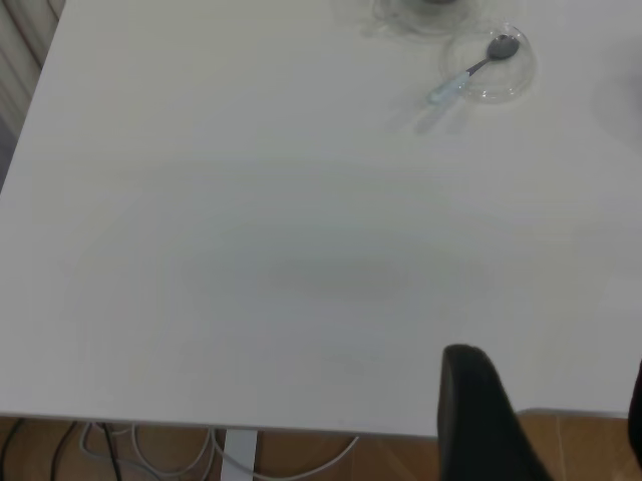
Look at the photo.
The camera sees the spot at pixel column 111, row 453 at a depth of 1.32 m.
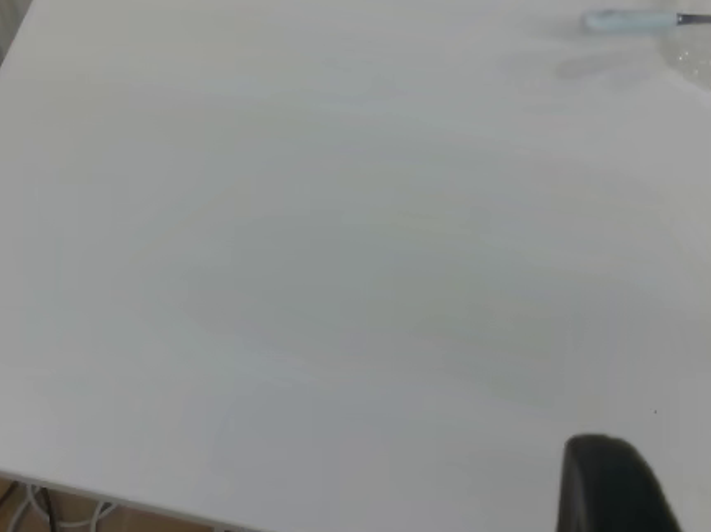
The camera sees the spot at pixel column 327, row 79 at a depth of 0.57 m.
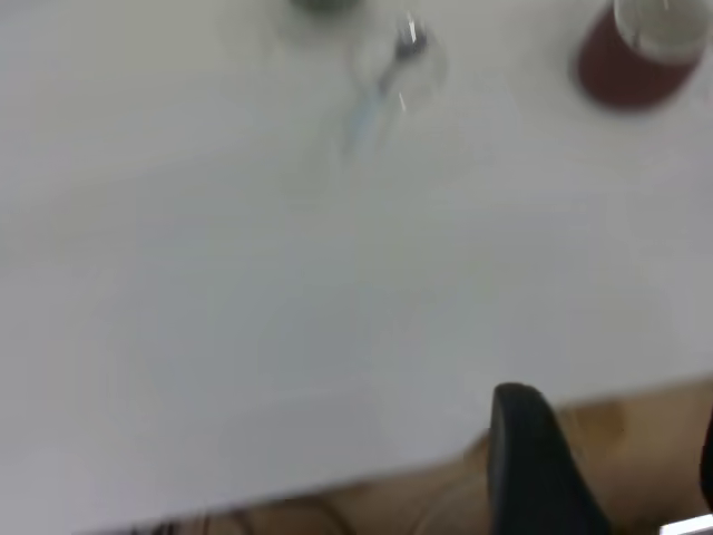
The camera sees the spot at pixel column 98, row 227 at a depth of 0.57 m.
